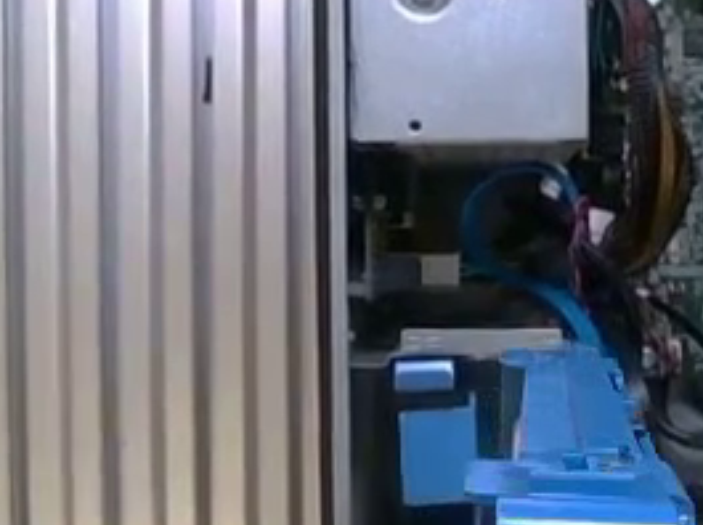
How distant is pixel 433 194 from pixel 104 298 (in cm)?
17.0

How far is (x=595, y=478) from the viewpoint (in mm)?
136

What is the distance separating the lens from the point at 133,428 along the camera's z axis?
45.7cm

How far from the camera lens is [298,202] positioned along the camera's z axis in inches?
17.68

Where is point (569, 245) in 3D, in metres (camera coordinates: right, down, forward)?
(0.070, -0.006, 0.335)

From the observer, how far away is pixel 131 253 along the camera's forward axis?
456 mm

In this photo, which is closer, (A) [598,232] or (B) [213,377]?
(A) [598,232]

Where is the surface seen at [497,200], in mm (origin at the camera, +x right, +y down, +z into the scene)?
(50, -21, 353)

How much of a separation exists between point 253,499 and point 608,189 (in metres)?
0.199

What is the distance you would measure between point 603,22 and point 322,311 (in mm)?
153

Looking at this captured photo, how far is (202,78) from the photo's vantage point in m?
0.453

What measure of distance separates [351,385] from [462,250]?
0.256 ft

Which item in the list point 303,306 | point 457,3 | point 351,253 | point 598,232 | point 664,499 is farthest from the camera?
point 303,306

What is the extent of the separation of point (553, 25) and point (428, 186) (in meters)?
0.097

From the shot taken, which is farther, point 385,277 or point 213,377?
point 213,377

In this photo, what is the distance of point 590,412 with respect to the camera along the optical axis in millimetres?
176

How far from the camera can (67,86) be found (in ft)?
1.504

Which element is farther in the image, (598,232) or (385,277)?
(598,232)

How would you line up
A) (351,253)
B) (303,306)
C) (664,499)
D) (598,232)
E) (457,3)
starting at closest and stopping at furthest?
(664,499) < (457,3) < (351,253) < (598,232) < (303,306)

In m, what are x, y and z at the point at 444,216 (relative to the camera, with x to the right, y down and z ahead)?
(0.032, -0.016, 0.355)

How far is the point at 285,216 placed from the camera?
1.469 ft

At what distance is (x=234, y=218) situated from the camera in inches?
17.75

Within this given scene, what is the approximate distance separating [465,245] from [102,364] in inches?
7.36
